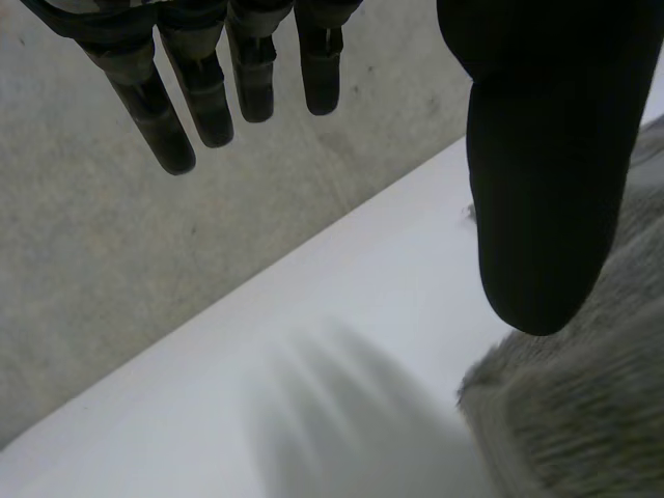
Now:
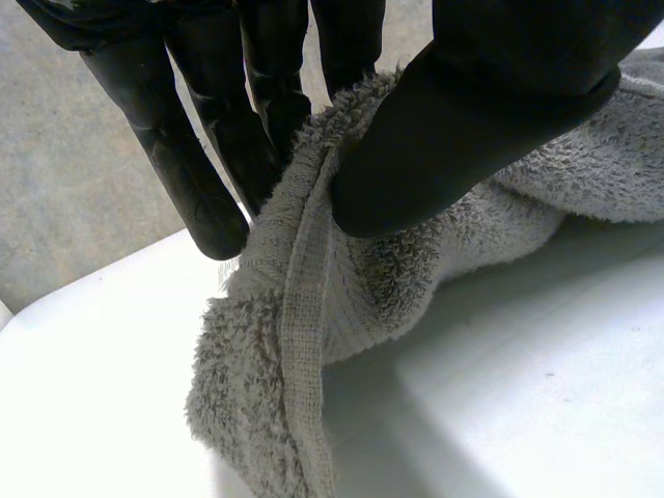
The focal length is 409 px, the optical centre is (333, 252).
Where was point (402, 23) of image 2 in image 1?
[393, 64]
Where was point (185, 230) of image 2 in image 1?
[181, 329]
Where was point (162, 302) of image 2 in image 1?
[157, 453]
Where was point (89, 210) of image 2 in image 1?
[67, 323]
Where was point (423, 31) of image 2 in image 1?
[418, 70]
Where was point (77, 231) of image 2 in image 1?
[54, 350]
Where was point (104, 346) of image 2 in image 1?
out of view
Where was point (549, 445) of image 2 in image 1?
out of view
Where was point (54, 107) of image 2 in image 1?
[14, 213]
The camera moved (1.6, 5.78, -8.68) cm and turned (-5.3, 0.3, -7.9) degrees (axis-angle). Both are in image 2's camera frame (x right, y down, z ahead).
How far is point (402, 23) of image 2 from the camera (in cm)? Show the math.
Match in image 1: (393, 64)
Lens distortion: small
Corrected for the turn = (393, 64) rotated by (5.3, -0.3, 7.9) degrees = (423, 27)
Shift in x = 423 - 402 = 21 px
Pixels from centre = 423 - 333 = 90 px
Depth = (focal length · move right - pixels from centre · move ahead) / shift = (409 · 1.6 - 90 · (-8.68)) / 21 = (654.4 - (-781.2)) / 21 = 1435.6 / 21 = 68.4 cm
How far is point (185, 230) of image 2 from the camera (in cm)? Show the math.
Match in image 1: (181, 329)
Lens distortion: small
Corrected for the turn = (181, 329) rotated by (5.3, -0.3, 7.9) degrees = (174, 269)
Shift in y = 269 - 230 = 39 px
Pixels from centre = 269 - 252 = 17 px
Depth = (focal length · move down - pixels from centre · move ahead) / shift = (409 · 5.78 - 17 · (-8.68)) / 39 = (2364.02 - (-147.56)) / 39 = 2511.58 / 39 = 64.4 cm
